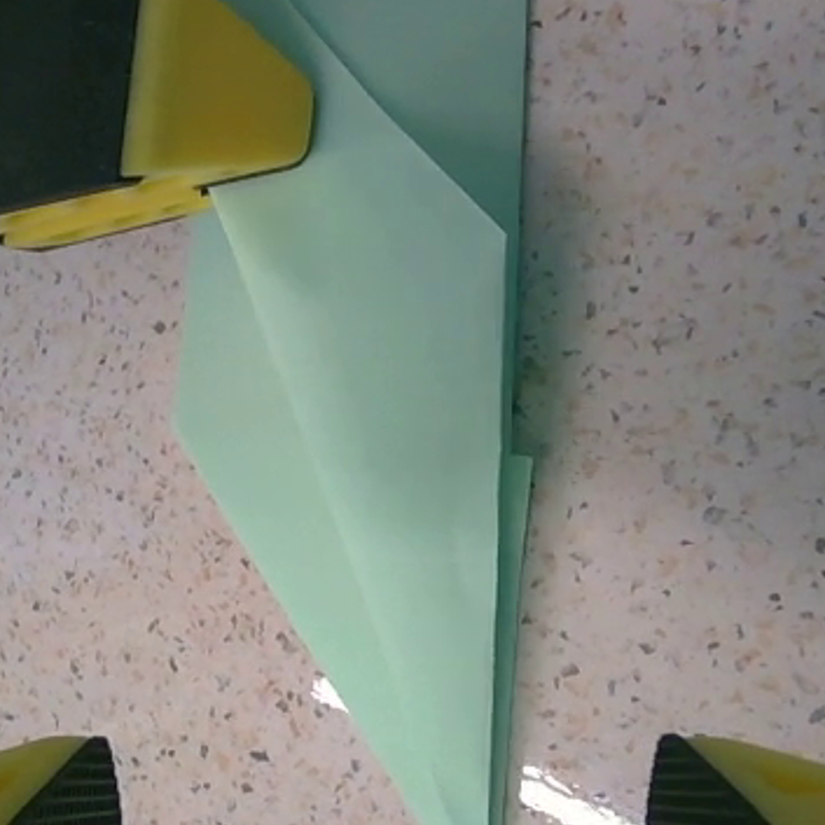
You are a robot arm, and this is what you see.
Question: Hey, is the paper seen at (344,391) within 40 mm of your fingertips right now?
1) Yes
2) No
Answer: 2)

